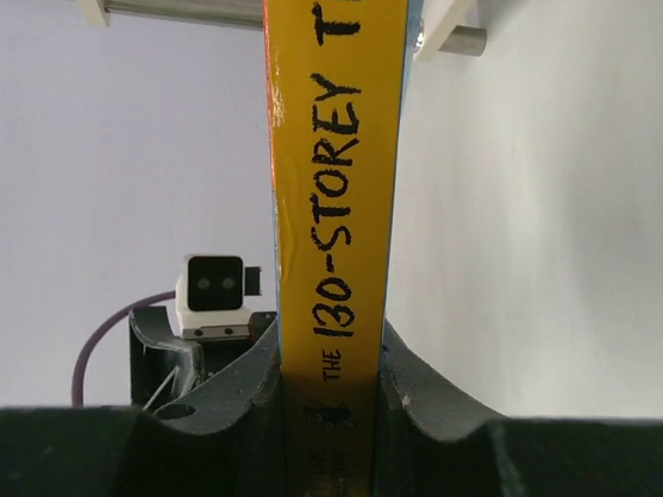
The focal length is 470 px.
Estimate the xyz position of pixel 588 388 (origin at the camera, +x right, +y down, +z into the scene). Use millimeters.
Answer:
(170, 92, 299)

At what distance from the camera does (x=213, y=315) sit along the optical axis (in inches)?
13.18

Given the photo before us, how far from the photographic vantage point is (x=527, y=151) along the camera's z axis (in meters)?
0.369

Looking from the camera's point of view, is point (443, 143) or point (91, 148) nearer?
point (443, 143)

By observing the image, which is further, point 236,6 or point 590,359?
point 236,6

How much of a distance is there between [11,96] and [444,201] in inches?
26.63

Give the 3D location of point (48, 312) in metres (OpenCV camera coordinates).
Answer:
(-0.417, 0.094, 0.692)

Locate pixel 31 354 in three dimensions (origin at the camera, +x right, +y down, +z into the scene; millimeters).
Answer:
(-434, 155, 679)

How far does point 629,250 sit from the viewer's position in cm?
27.0

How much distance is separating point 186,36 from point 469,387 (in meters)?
0.719

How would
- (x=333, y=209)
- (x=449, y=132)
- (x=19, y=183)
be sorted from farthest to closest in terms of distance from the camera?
(x=19, y=183)
(x=449, y=132)
(x=333, y=209)

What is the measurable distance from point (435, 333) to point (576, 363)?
229mm

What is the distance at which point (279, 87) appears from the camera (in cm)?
7.2

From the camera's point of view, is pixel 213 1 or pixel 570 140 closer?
pixel 570 140

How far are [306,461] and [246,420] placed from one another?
42 mm

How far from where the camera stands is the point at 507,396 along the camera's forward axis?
0.390 m

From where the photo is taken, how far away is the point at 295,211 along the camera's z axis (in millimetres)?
81

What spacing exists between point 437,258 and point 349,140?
1.546 feet

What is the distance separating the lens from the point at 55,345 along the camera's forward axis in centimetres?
68.7

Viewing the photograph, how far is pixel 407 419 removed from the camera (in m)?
0.068

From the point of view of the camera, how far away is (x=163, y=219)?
0.748 m

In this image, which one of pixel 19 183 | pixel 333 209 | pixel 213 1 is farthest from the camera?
pixel 19 183

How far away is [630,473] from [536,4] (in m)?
0.415
